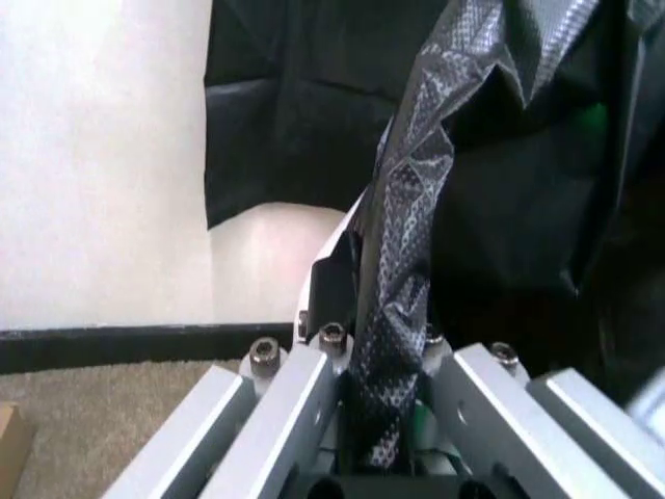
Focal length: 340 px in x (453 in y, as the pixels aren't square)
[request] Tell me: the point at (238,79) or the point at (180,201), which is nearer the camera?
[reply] the point at (238,79)
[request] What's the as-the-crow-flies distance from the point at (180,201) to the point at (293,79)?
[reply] 17.5 cm
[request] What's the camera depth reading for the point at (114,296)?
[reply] 42.5 cm
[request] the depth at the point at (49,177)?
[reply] 34.2 cm
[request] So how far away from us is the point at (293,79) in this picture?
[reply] 32.4 cm
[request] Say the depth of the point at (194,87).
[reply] 34.2 cm
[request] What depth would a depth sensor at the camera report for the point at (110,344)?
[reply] 44.9 cm
